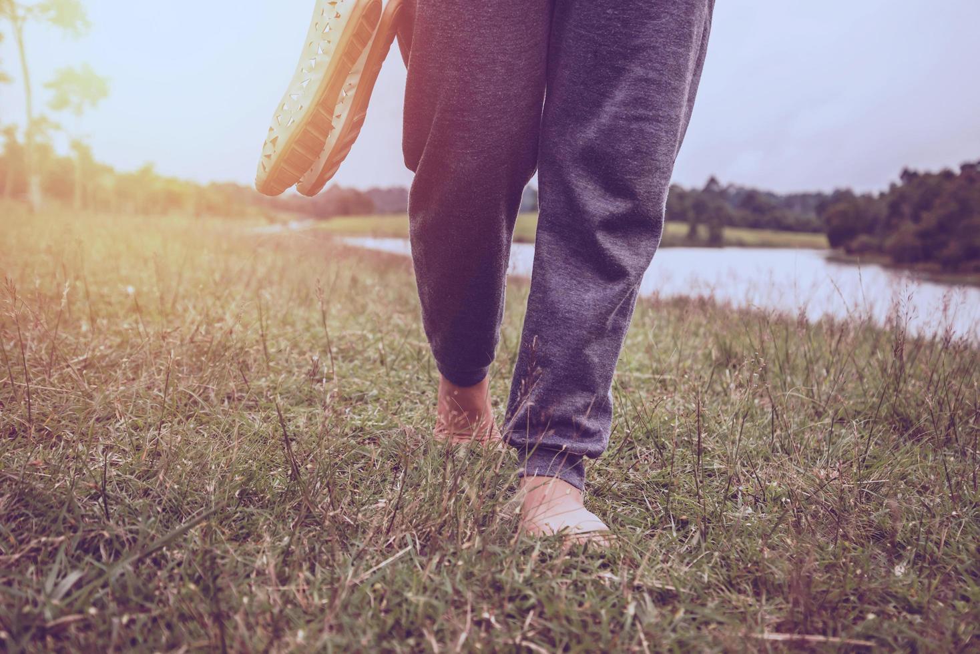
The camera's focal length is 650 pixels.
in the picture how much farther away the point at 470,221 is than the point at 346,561 Around 6.5 inches deeper.
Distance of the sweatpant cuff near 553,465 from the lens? 35.7 inches from the camera.
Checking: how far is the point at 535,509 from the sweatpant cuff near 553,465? My estimate is 2.6 inches.
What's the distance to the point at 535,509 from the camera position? Somewhere near 34.5 inches.
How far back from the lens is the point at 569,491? The point at 569,491 sits about 35.3 inches away.
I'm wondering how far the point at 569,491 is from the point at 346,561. approx 12.4 inches
